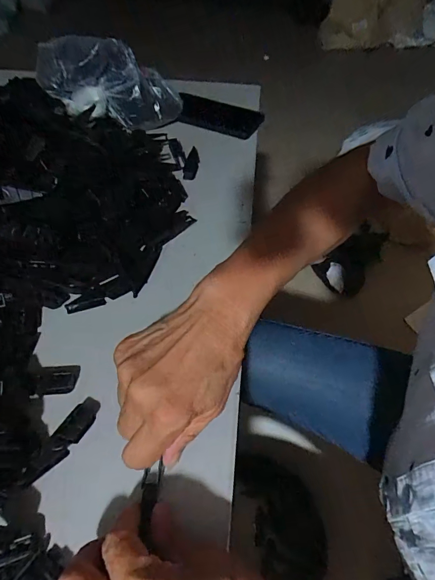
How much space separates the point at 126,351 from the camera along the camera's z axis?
25.1cm

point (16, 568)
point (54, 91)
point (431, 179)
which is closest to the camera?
point (16, 568)

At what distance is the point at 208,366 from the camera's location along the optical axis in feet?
0.794

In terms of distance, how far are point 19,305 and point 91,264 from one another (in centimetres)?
7.8

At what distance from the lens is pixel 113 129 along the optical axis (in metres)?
0.541

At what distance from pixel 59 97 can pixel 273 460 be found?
2.560 ft

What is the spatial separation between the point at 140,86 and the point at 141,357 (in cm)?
44.0

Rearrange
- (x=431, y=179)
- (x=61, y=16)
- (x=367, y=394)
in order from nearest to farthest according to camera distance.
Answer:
(x=431, y=179), (x=367, y=394), (x=61, y=16)

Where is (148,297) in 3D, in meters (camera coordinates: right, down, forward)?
(-0.073, 0.008, 0.393)

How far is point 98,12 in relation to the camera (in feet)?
1.373

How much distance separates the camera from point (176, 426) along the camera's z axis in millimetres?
224

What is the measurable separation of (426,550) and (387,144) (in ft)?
0.999

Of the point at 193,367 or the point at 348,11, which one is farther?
the point at 348,11

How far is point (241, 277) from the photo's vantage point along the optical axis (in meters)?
0.277

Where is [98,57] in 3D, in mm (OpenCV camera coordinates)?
(-159, -310, 497)

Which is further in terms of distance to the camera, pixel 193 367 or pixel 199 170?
pixel 199 170

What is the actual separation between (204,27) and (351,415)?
0.476 metres

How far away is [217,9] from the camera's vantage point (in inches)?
15.08

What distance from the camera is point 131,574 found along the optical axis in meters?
0.181

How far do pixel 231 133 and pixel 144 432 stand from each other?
0.497 m

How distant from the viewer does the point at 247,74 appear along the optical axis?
67.7 cm

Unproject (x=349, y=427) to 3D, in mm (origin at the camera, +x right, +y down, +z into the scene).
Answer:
(152, 157, 427)

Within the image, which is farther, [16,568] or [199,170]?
[199,170]
